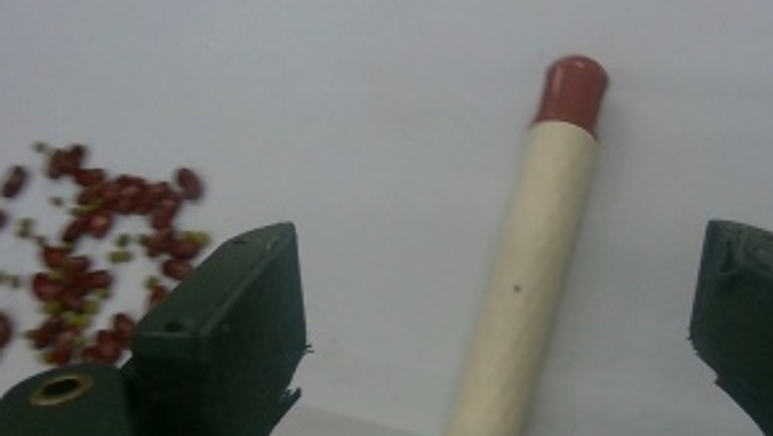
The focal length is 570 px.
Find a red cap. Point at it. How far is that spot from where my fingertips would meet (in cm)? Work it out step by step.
Where the fingertips would meet: at (502, 294), depth ≈ 11.2 cm
Red cap: at (574, 94), depth ≈ 18.2 cm
Ahead = object depth - fingertip depth = 18.2 - 11.2 = 7.0 cm
Right of the fingertips ≈ 2.9 cm
Down from the fingertips ≈ -6.0 cm
Straight-line distance = √(ahead² + right² + down²) = √(7.0² + 2.9² + (-6.0)²) = 9.7 cm
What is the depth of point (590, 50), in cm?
21.4
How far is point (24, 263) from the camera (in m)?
0.23
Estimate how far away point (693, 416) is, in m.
0.15
